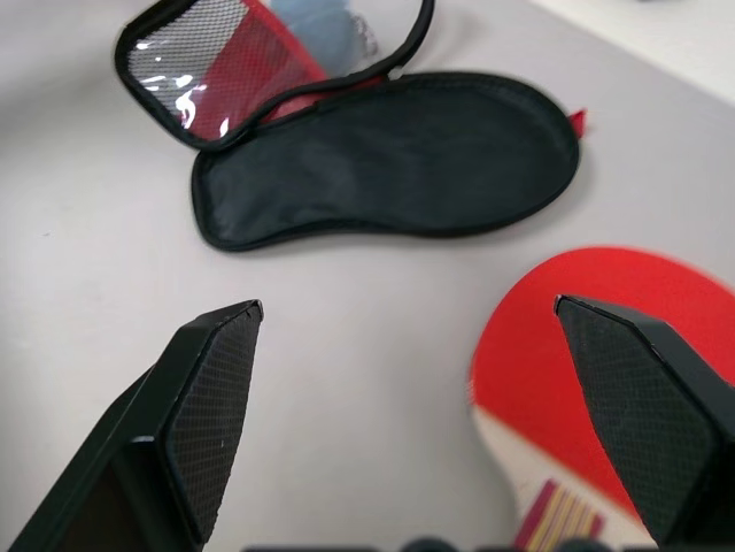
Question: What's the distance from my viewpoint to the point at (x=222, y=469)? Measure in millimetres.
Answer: About 78 millimetres.

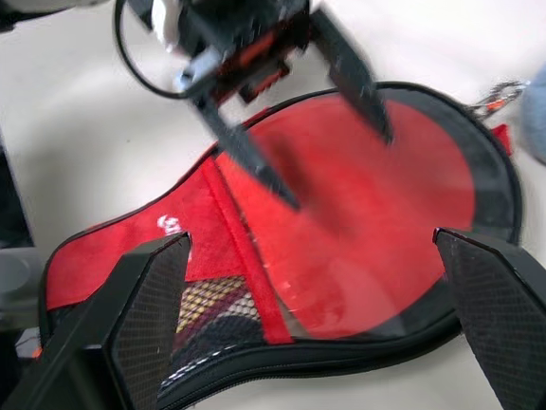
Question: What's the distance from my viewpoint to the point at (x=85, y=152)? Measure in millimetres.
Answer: About 308 millimetres.

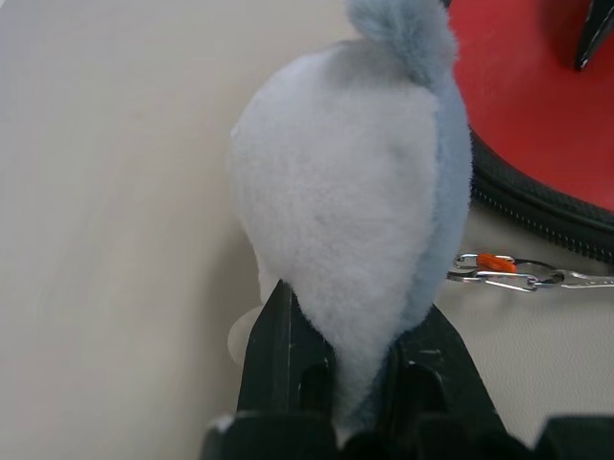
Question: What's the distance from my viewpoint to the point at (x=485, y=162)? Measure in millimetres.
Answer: About 127 millimetres.

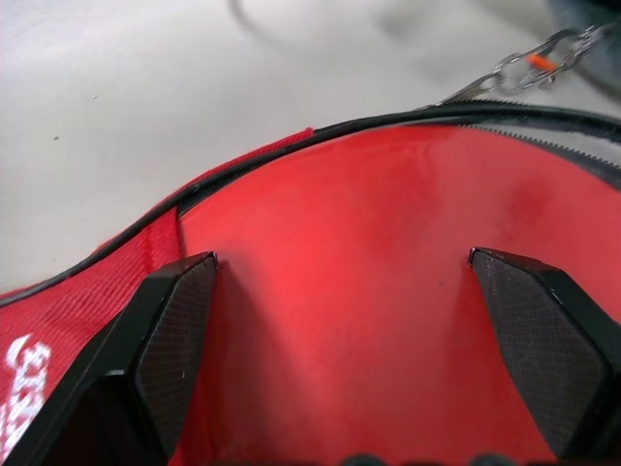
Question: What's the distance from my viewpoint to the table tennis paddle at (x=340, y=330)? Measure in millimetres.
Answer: About 96 millimetres.

